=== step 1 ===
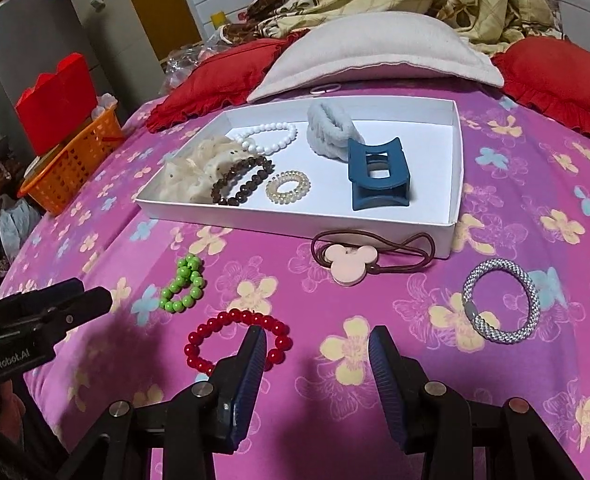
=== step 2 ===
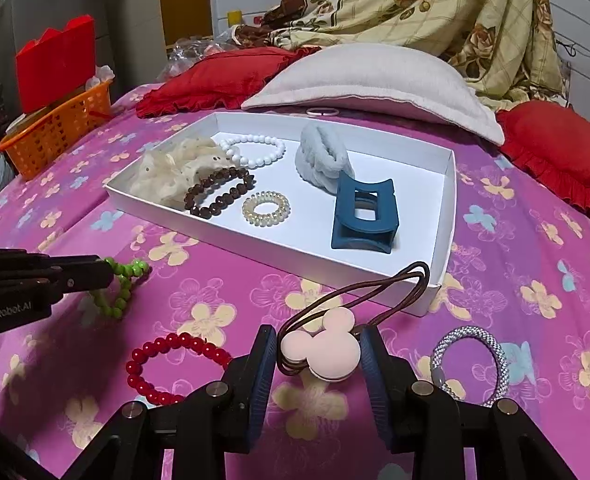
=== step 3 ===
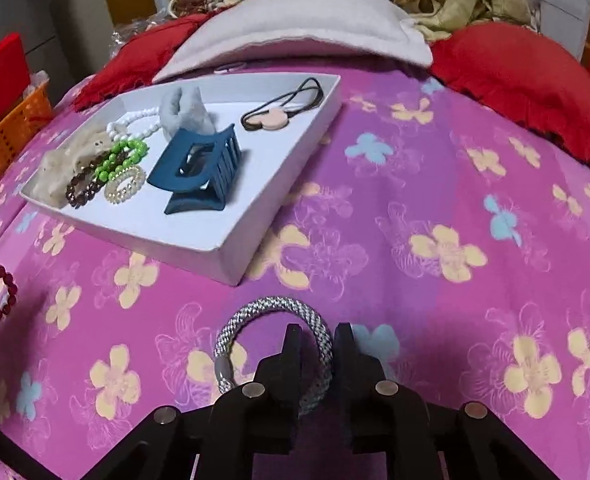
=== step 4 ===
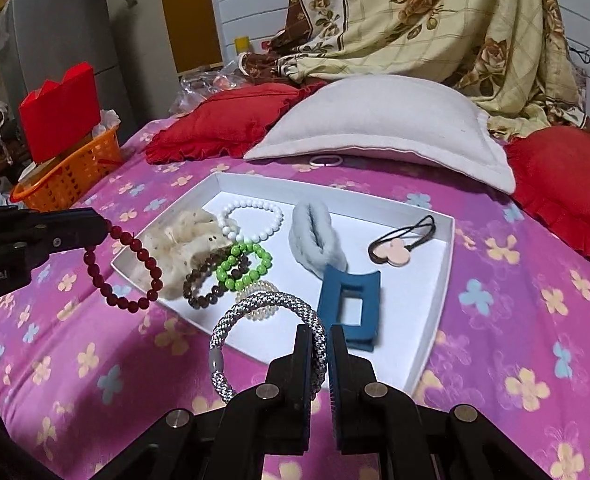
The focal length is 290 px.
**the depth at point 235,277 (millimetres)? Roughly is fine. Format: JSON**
{"value_mm": 284}

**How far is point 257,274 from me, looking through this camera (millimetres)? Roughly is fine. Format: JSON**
{"value_mm": 282}

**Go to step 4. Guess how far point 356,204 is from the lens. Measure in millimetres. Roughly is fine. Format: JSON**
{"value_mm": 327}

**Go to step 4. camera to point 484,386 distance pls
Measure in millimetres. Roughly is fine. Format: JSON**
{"value_mm": 165}

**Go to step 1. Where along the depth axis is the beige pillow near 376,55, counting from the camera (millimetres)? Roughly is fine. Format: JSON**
{"value_mm": 367}

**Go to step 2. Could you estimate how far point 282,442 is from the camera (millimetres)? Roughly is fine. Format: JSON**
{"value_mm": 123}

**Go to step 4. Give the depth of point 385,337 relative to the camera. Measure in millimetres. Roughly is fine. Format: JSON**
{"value_mm": 217}

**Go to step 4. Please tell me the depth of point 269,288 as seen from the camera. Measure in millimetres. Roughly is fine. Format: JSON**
{"value_mm": 265}

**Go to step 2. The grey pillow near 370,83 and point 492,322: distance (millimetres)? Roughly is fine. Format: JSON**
{"value_mm": 374}

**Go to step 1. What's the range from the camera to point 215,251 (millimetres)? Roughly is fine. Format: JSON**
{"value_mm": 252}

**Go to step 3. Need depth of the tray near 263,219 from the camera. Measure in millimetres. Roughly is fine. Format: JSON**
{"value_mm": 156}

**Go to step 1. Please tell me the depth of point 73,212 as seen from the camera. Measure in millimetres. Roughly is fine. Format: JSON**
{"value_mm": 477}

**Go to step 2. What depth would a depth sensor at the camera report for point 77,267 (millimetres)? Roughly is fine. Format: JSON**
{"value_mm": 142}

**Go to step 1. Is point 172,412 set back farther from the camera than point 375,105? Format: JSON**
{"value": false}

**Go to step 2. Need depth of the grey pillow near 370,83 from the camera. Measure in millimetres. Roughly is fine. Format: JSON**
{"value_mm": 386}

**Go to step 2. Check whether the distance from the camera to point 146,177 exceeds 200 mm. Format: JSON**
{"value": true}

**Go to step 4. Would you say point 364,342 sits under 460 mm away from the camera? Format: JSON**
{"value": true}

